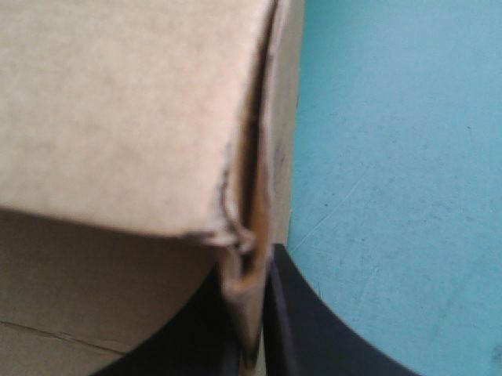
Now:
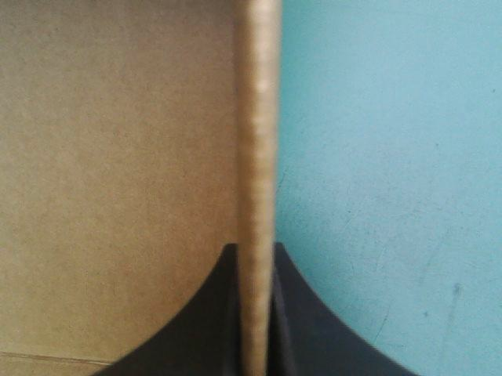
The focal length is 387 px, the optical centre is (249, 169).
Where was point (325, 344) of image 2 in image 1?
on the gripper
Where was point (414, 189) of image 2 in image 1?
[431, 187]
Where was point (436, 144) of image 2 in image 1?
[467, 129]
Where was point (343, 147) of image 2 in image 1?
[330, 117]
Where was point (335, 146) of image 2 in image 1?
[318, 114]
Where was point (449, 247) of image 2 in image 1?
[484, 281]
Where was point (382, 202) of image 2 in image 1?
[380, 198]
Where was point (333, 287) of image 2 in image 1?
hidden
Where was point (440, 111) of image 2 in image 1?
[473, 88]
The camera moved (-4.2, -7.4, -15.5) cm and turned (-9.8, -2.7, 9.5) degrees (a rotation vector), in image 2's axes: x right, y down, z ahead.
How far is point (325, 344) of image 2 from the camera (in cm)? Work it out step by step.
Same point in image 1: it moves with the camera, so can't triangulate
Depth by eye ≈ 6.9 cm
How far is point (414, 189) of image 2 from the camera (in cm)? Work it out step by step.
Same point in image 1: (431, 187)
Lens distortion: small
Without the rotation = (431, 187) rotated by (9.8, 2.7, -9.5) degrees = (451, 87)
Parallax in y = 87 - 189 = -102 px
Pixels from centre = 87 - 169 = -82 px
Depth = (focal length · move down - pixels from centre · move ahead) / parallax = (387 · (-7.4) - (-82) · (-15.5)) / (-102) = (-2863.8 - 1271) / (-102) = -4134.8 / (-102) = 40.5 cm
